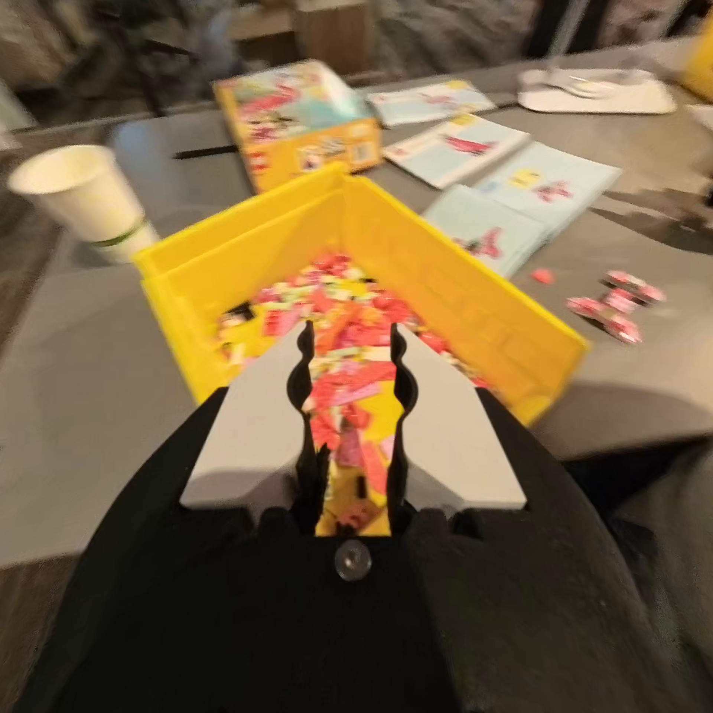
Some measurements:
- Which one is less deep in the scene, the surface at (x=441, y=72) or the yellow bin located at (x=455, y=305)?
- Looking at the surface at (x=441, y=72) and the yellow bin located at (x=455, y=305), what sits nearer the lens is the yellow bin located at (x=455, y=305).
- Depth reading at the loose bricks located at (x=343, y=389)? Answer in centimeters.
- The loose bricks located at (x=343, y=389) sits 28.1 centimetres from the camera.
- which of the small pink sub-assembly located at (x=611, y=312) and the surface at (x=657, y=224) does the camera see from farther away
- Depth comparison of the small pink sub-assembly located at (x=611, y=312) and the surface at (x=657, y=224): the farther is the surface at (x=657, y=224).
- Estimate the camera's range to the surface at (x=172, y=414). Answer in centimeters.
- The distance from the camera to the surface at (x=172, y=414) is 28.9 centimetres.
